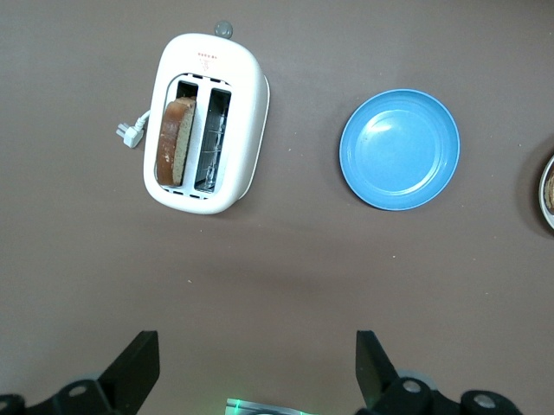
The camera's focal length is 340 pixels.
If the camera rolled a half turn around its lens axis, which side of the image would the blue plate near x=399, y=153 be on, left or right? -> left
Compared with the spot now at the image centre, does the blue plate near x=399, y=153 slip out of the picture earlier or later when the camera turns right? -> later
